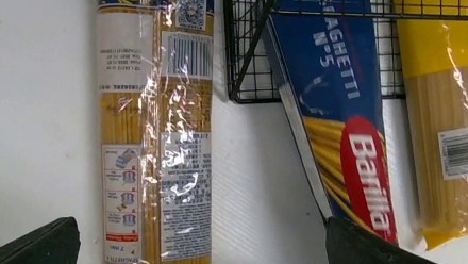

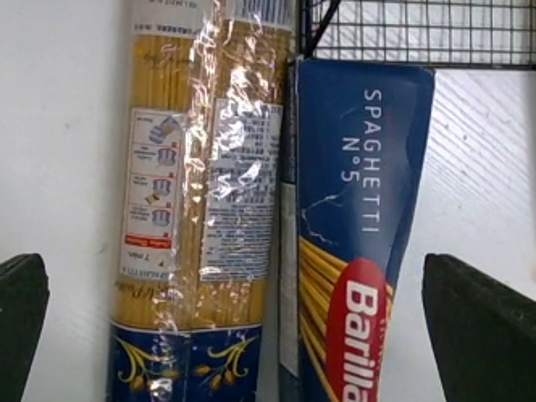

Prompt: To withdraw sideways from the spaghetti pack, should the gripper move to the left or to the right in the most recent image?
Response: left

